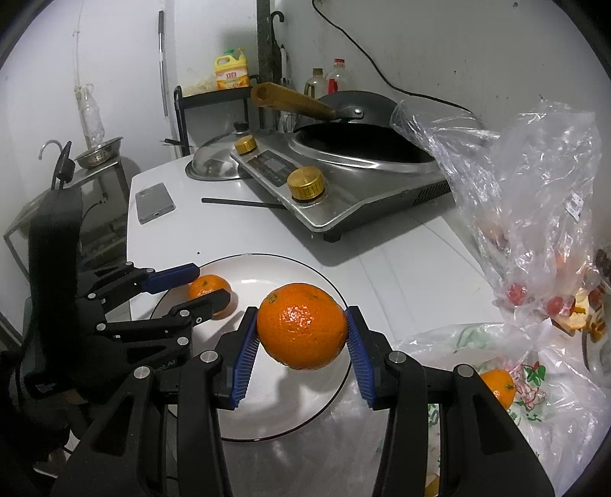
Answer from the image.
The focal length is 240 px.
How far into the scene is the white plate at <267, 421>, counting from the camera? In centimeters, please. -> About 13 cm.
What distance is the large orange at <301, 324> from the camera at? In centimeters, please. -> About 10 cm.
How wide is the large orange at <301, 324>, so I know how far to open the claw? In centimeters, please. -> About 4 cm.
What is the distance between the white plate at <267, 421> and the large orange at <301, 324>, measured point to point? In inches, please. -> About 4 in.
